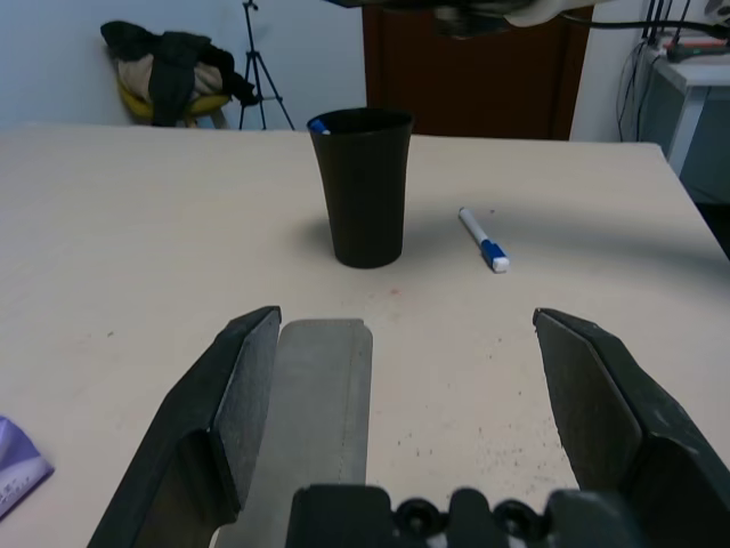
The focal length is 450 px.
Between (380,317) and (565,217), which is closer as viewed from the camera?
(380,317)

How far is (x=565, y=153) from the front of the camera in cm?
57.3

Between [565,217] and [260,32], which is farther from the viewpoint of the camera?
[260,32]

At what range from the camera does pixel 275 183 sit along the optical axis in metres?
0.56

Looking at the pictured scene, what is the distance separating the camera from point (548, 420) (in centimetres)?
23.6

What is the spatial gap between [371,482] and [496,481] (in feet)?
0.19

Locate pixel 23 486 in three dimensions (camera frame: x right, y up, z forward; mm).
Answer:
(-165, -100, 214)

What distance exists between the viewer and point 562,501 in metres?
0.06

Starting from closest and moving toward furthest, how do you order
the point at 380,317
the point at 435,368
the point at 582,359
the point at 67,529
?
the point at 582,359 < the point at 67,529 < the point at 435,368 < the point at 380,317

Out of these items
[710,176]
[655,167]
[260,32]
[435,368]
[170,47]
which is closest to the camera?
[435,368]

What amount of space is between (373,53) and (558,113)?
837 millimetres

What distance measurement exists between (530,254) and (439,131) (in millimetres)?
1811

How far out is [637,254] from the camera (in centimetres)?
36.4

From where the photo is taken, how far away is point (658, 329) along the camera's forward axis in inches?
11.33

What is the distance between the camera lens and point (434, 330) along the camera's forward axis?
0.30 m

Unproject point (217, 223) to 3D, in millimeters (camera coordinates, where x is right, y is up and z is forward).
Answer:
(-156, 58, 471)

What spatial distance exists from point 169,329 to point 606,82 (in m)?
1.99

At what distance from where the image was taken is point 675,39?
1328 mm

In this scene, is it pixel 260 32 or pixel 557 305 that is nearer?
pixel 557 305

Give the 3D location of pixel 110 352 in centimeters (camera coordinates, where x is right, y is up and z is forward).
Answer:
(-17.6, -5.1, 30.6)

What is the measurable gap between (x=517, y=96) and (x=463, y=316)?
1.85 meters

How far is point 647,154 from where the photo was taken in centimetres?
54.7

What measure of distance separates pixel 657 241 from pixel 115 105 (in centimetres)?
179.0
